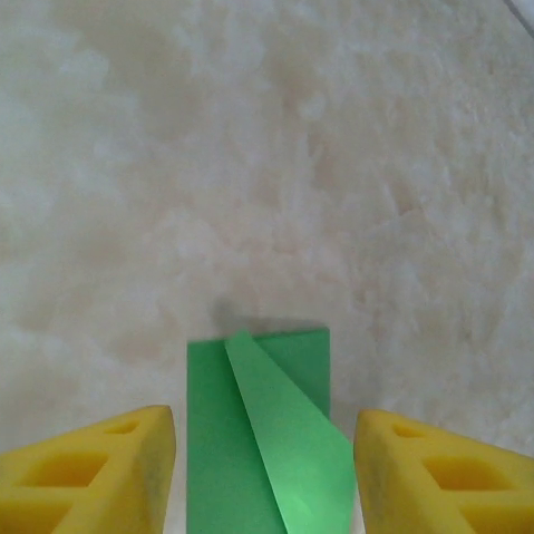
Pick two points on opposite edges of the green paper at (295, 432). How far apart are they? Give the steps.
True size ≈ 3.9 cm
Edge pixels: (257, 445), (329, 421)
Size in the image = √((329 - 257)² + (445 - 421)²) = 76 px
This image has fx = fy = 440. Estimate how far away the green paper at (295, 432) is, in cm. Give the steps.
Depth = focal length × true size / size in the image = 440 × 3.9 / 76 = 22.6 cm
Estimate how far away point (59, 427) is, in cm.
17.1
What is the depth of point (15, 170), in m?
0.163
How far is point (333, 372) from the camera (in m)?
0.272
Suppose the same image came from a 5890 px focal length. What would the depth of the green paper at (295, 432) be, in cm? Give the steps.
Depth = focal length × true size / size in the image = 5890 × 3.9 / 76 = 302.2 cm
